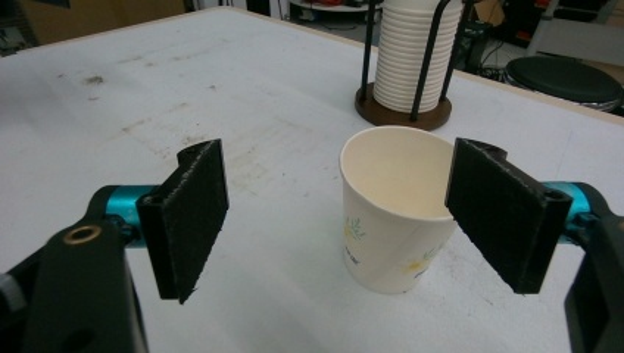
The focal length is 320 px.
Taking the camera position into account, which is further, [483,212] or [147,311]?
[147,311]

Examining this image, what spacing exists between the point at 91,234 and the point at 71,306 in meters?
0.020

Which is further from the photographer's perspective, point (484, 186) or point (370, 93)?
point (370, 93)

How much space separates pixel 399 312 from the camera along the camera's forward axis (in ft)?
0.609

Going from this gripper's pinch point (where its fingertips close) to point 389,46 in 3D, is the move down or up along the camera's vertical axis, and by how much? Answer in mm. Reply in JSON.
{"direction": "up", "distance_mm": 132}

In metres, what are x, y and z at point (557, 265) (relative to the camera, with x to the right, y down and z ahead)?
(0.163, 0.059, 0.211)

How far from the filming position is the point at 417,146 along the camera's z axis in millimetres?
189

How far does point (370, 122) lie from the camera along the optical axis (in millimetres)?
341

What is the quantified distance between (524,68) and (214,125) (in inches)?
41.54

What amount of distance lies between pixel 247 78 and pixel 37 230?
28.0 cm

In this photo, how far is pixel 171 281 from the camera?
2.79 inches

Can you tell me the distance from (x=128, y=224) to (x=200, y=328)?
0.415 ft

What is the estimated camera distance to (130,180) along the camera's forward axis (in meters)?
0.269

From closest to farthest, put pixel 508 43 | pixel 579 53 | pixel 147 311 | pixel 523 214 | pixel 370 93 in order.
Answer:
1. pixel 523 214
2. pixel 147 311
3. pixel 370 93
4. pixel 579 53
5. pixel 508 43

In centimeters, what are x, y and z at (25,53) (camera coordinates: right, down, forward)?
(-42.8, -18.3, 47.6)

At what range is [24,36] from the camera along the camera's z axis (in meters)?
1.703

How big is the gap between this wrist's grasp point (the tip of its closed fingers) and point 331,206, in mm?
137

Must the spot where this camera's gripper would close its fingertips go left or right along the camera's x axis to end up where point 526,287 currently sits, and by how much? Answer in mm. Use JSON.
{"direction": "right", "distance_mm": 41}

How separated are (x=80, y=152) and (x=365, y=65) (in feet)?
0.952

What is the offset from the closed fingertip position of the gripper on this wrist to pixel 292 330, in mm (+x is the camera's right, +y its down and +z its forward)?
(-20, 79, 65)

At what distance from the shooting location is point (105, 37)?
0.533 m

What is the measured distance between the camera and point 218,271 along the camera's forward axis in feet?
0.671

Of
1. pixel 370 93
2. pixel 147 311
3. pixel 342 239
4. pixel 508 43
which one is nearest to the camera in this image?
pixel 147 311

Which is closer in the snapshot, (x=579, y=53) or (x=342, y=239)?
(x=342, y=239)

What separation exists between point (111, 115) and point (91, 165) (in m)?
0.089

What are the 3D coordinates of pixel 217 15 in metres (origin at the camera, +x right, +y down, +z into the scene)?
(-0.191, -0.325, 0.643)

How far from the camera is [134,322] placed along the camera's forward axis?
4.7 centimetres
